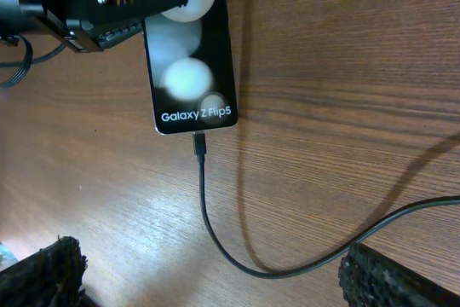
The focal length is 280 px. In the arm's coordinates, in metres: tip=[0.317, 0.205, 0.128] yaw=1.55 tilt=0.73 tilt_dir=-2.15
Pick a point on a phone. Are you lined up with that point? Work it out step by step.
Phone: at (186, 32)
Where the gripper would land if lowered vertically: (329, 190)
Offset right in the image ≈ -0.101 m
Offset up in the image ≈ 0.122 m
Image right, in the arm's axes = (cos(yaw), sin(yaw)) = (cos(1.55), sin(1.55)) = (0.021, 1.000)
Image up, in the arm's axes = (-sin(yaw), cos(yaw)) = (-1.000, 0.021)
Move = offset right × image right + offset up × image up = -0.101 × (0.021, 1.000) + 0.122 × (-1.000, 0.021) = (-0.124, -0.098) m
Target = tip + move = (0.317, 0.205) + (-0.124, -0.098) = (0.193, 0.107) m
Distance to move = √((-0.124)² + (-0.098)²) = 0.158 m
Lined up (within 0.02 m)? 0.158 ≥ 0.02, so no
